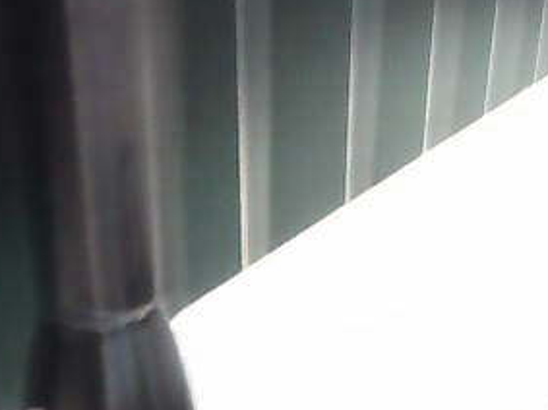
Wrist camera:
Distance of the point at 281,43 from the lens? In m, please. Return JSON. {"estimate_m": 0.337}
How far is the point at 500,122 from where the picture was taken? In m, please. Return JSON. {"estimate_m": 0.525}
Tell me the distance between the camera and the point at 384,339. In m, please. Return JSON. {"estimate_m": 0.416}
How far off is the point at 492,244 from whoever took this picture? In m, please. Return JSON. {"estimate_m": 0.498}
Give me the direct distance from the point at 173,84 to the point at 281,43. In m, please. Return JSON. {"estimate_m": 0.059}
